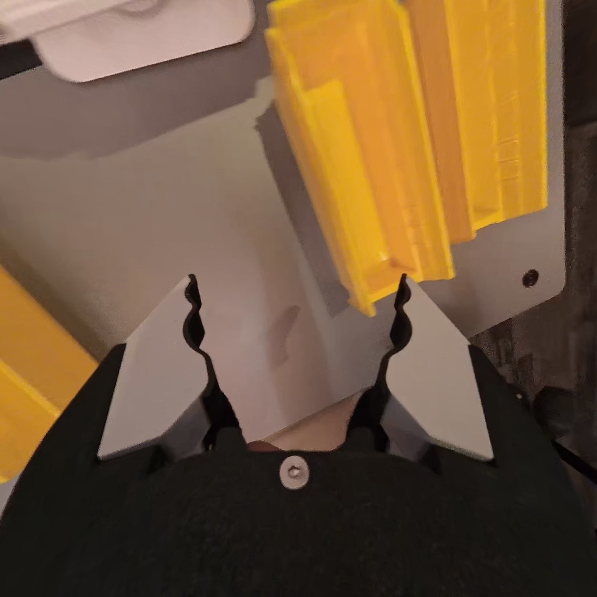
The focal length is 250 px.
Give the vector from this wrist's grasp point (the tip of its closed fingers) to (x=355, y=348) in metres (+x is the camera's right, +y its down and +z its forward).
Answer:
(0.101, 0.103, 0.288)

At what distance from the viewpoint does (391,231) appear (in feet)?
1.13

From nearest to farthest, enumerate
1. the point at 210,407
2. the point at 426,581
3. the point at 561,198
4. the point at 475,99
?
the point at 426,581
the point at 210,407
the point at 475,99
the point at 561,198

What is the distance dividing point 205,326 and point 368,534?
368 mm

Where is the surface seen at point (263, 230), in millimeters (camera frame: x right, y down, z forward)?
(-50, -96, 355)

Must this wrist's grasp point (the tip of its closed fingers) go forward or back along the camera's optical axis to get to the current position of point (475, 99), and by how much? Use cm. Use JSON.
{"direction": "forward", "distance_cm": 17.7}

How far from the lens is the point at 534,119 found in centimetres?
28.6

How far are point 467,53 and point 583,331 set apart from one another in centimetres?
189.1

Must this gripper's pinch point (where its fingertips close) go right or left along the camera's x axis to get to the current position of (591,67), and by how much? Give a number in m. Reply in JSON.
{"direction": "right", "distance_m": 1.094}

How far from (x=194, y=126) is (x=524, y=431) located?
38.9 centimetres

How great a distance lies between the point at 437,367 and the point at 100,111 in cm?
41.1

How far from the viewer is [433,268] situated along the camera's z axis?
1.001 ft

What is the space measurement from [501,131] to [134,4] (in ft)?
1.45

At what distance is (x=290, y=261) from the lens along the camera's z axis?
37.5 centimetres

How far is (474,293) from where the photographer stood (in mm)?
454

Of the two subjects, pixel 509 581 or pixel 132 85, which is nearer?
pixel 509 581

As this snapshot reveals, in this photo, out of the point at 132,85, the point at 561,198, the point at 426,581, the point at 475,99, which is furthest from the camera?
the point at 561,198

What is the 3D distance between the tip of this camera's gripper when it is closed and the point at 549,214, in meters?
0.54

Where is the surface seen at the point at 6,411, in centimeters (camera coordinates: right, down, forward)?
(-36.0, 14.0, 30.9)

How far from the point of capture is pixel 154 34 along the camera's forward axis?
0.890 feet

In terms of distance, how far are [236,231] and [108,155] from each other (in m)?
0.17

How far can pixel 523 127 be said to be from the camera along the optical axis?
297 mm

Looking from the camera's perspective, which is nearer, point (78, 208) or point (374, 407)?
point (78, 208)

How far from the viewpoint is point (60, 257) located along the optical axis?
317 millimetres

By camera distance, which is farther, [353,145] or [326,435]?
[326,435]

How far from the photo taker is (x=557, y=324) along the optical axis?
139.1cm

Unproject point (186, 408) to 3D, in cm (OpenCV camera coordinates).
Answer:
(-2.9, 2.9, 6.5)
